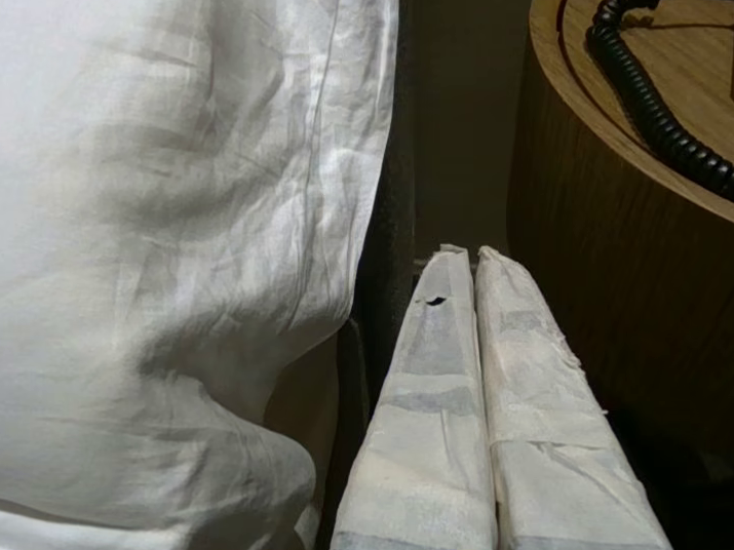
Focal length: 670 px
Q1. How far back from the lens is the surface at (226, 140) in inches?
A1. 10.8

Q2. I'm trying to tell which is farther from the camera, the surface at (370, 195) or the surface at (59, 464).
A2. surface at (370, 195)

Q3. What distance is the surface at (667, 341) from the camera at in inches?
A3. 12.9

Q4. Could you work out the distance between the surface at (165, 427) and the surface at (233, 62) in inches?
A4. 5.9

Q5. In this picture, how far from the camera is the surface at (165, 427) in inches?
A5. 8.9

